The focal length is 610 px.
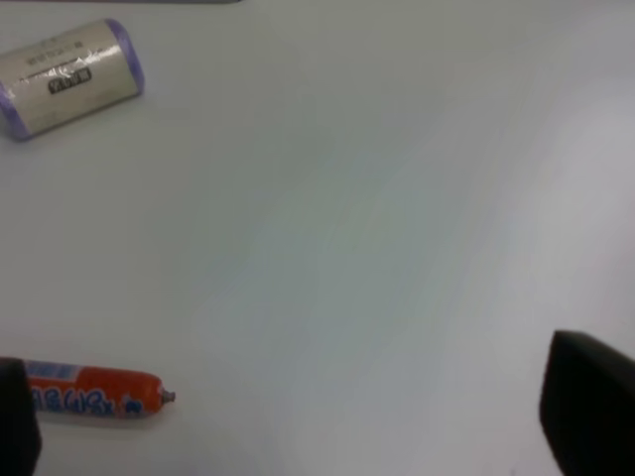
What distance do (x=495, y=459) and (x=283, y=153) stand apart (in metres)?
0.272

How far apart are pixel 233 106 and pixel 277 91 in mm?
40

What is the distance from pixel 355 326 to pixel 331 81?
23.6cm

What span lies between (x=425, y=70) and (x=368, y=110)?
2.72 inches

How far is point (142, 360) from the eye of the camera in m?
0.390

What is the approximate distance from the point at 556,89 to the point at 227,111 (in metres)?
0.276

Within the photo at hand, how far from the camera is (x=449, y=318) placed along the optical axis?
40.0 cm

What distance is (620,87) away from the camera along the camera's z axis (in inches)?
20.26

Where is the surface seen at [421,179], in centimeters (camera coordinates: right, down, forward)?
(7.5, -5.4, 46.5)

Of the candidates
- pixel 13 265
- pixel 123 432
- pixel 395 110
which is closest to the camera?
pixel 123 432

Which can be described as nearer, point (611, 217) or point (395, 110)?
point (611, 217)

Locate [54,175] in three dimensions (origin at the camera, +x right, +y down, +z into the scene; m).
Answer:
(-0.210, -0.059, 0.479)

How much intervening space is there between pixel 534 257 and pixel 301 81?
248mm

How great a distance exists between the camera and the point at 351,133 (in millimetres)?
495

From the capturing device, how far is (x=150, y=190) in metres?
0.468

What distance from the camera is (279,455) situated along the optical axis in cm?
35.5

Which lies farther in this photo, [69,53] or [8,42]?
[8,42]

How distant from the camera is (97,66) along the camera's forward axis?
485mm

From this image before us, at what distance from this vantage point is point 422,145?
1.593 ft

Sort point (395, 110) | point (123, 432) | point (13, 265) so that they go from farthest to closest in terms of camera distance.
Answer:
point (395, 110) → point (13, 265) → point (123, 432)

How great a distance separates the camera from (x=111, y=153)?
19.28 inches

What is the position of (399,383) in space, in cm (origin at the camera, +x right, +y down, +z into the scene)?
(4.7, 8.2, 37.6)

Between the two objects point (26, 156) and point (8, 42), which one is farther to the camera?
point (8, 42)
